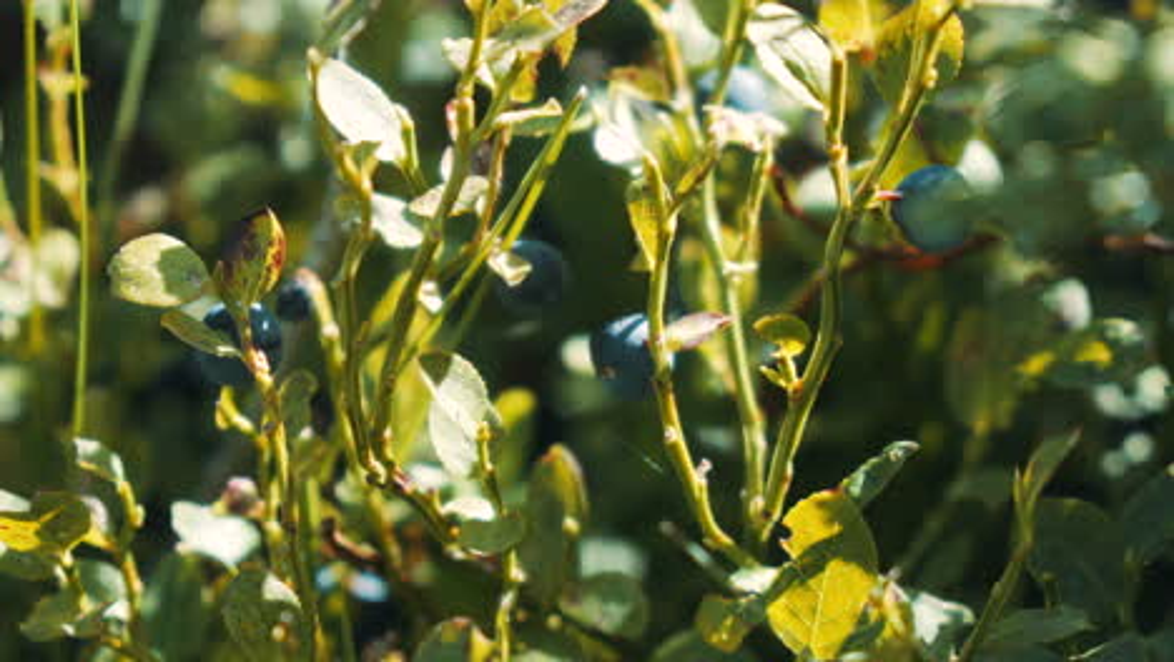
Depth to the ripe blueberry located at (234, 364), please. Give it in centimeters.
20.3 cm
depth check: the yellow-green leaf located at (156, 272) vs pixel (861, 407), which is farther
pixel (861, 407)
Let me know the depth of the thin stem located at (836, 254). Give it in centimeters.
18.4 cm
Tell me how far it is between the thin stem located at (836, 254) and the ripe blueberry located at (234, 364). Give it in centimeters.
5.5 cm
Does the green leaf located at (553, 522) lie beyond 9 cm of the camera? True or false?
true
